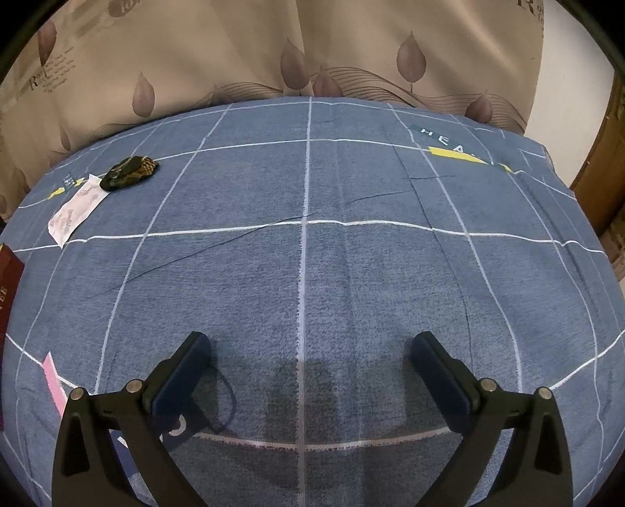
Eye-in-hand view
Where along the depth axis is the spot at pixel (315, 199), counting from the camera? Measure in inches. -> 6.6 inches
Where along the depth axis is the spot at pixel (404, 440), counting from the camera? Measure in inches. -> 3.1 inches
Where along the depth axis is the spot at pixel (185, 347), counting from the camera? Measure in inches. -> 3.4 inches
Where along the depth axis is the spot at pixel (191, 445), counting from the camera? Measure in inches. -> 3.1 inches
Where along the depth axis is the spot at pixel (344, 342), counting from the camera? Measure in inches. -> 4.3 inches
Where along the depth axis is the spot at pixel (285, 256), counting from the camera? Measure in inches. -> 5.5 inches
